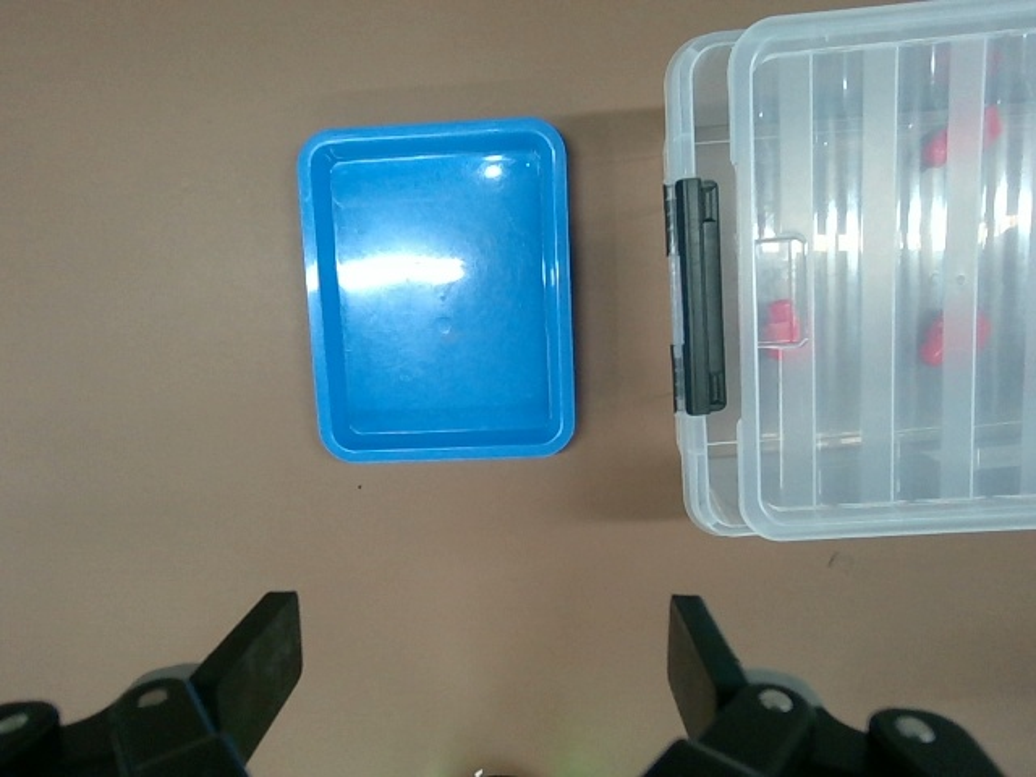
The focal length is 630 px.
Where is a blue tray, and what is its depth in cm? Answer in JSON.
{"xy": [437, 222], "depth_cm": 64.0}
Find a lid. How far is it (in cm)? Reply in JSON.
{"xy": [883, 122], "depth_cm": 45.9}
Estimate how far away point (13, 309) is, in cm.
66.6
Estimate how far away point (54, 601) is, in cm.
71.1
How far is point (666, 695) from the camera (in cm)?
70.4
